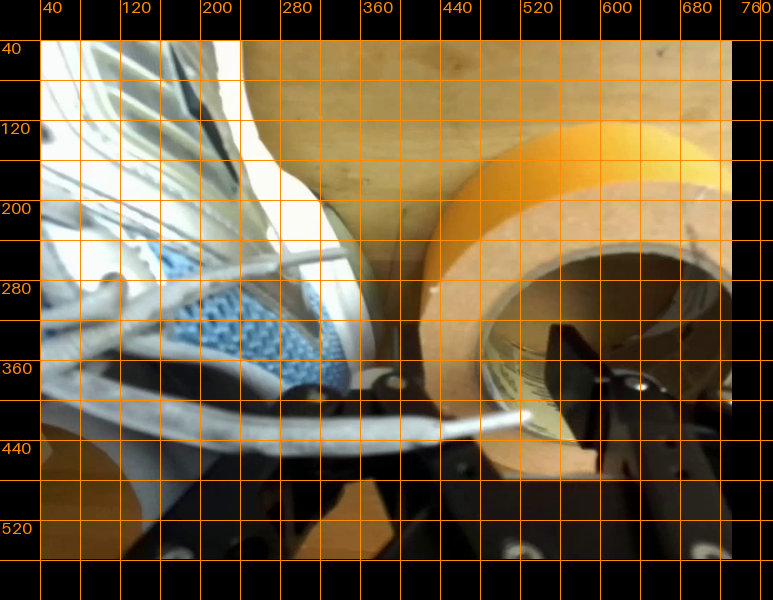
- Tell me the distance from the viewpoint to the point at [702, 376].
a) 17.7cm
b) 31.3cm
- a
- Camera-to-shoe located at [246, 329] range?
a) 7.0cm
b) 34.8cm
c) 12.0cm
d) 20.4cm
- c
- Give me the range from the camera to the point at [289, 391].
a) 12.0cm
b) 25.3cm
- a
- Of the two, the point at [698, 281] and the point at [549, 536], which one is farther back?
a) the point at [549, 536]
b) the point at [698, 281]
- b
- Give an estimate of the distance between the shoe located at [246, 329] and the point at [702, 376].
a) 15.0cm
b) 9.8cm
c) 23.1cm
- a
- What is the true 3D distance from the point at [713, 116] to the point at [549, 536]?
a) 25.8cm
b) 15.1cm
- b
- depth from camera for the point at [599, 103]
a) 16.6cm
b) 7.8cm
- a
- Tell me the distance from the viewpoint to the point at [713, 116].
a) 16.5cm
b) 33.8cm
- a
